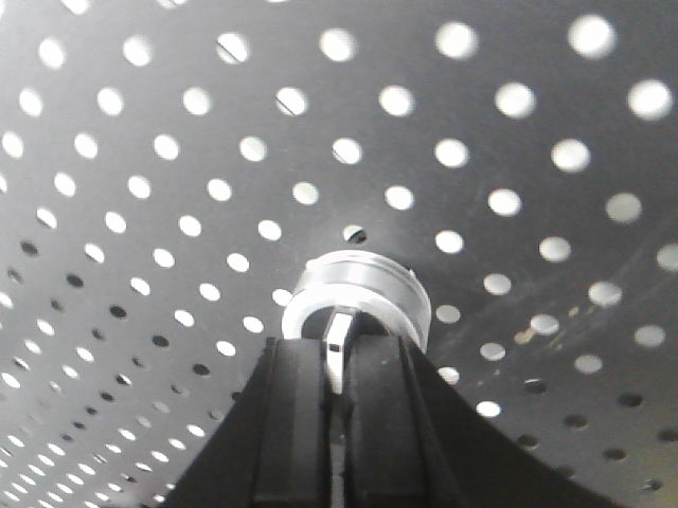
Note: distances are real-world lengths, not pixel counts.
What's the spatial distance between pixel (641, 469) and pixel (664, 331)?
About 2.1 inches

How far away from the viewer does the silver round knob near (367, 289) sit?
About 4.8 inches

What is the distance between pixel (627, 467) and the black perforated panel near (159, 159), measured point to point?
About 6.3 inches

Depth to the black perforated panel near (159, 159), please.
About 5.4 inches

Judge whether pixel (142, 348) lies more than 13 inches away from the camera. Return a boolean.
False

Please report how much more distance separates the camera from pixel (627, 467) than from pixel (664, 331).
About 1.1 inches

What's the camera's distance to pixel (60, 315)?
About 7.2 inches

